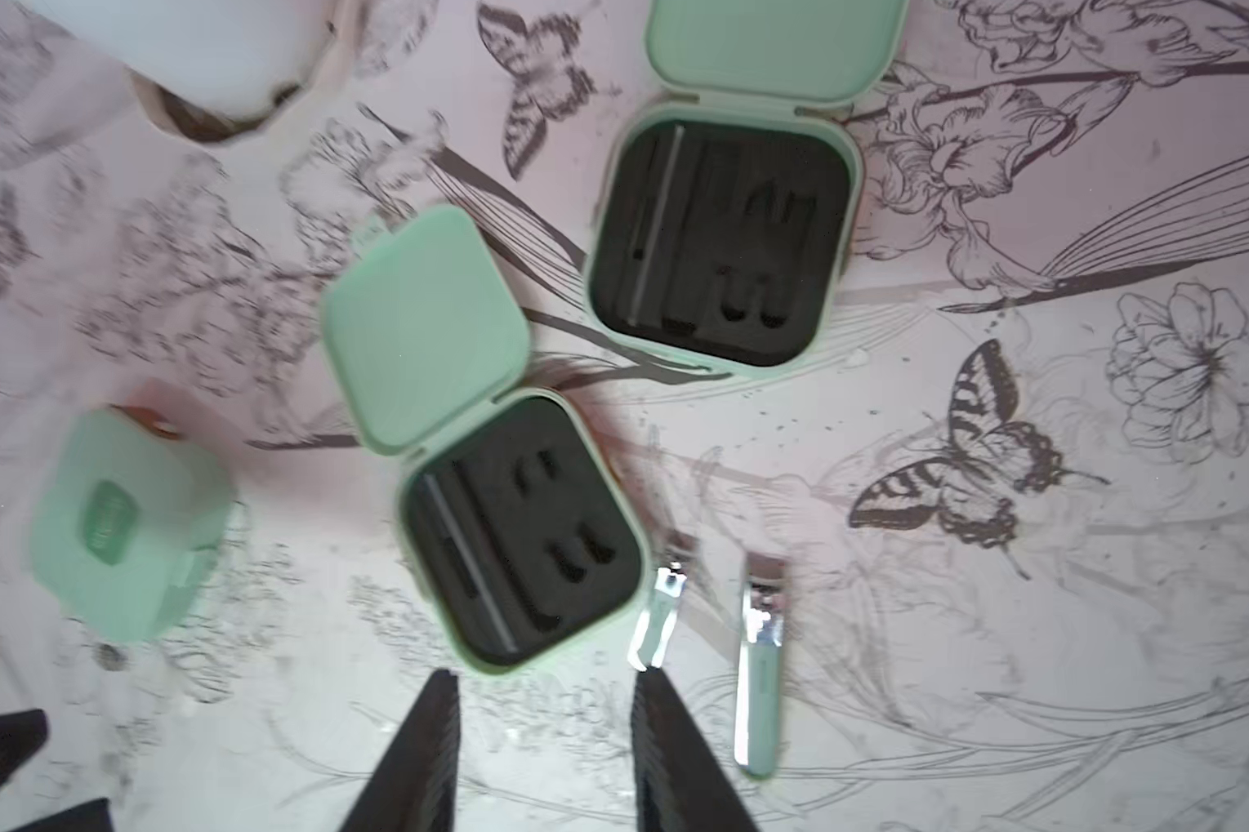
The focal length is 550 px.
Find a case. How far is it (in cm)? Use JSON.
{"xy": [520, 530], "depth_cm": 26.5}
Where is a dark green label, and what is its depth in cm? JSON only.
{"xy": [112, 506], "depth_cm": 31.9}
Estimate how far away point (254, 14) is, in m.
0.282
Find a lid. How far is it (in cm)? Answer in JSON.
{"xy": [422, 319], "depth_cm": 30.1}
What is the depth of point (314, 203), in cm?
32.7
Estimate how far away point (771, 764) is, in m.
0.238
